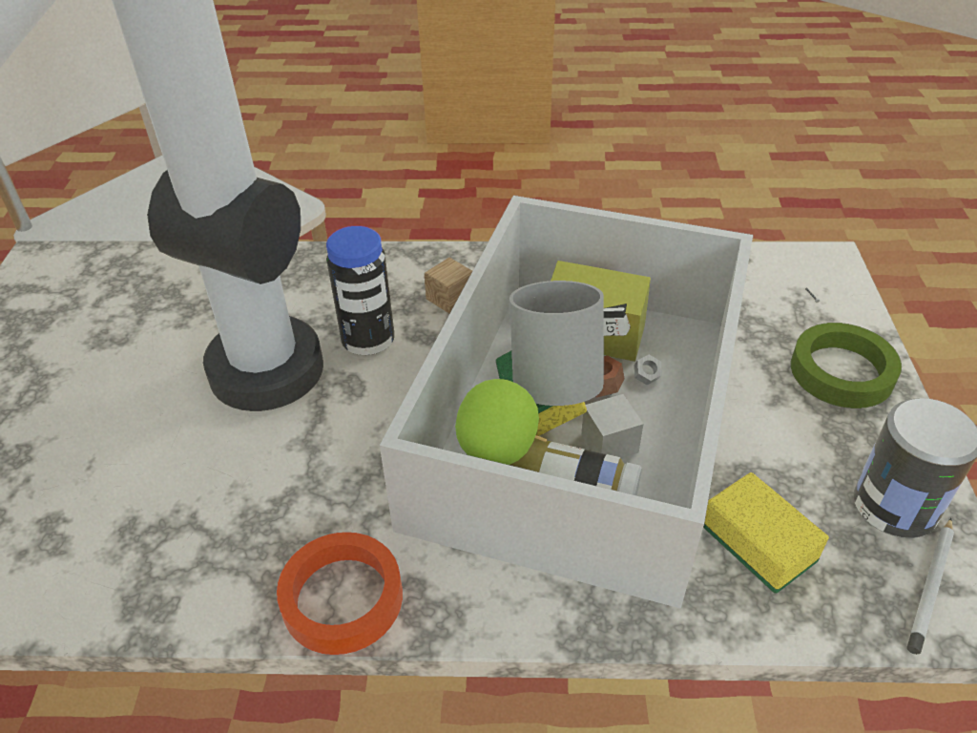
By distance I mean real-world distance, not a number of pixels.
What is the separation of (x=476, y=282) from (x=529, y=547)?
26.8cm

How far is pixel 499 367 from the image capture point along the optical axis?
881 millimetres

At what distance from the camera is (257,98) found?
2937mm

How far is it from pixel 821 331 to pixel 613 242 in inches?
9.59

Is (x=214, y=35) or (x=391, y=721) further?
(x=391, y=721)

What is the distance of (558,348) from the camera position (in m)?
0.733

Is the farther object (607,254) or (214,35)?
(607,254)

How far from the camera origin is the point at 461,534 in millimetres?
746

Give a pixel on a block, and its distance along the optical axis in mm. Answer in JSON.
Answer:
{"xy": [613, 427], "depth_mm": 805}

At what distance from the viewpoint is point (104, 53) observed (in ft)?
5.174

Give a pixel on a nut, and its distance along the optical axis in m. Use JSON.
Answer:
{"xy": [653, 365], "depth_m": 0.905}

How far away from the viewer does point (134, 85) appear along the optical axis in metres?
1.650

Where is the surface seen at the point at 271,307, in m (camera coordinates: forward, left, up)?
(0.837, 0.212, 0.057)

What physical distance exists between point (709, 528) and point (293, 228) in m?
0.471

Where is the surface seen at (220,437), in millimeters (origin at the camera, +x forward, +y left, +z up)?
(863, 269, -71)

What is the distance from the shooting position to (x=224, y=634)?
70.8 centimetres

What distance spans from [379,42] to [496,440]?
9.498ft

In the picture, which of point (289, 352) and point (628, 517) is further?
point (289, 352)

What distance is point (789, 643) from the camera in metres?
0.695
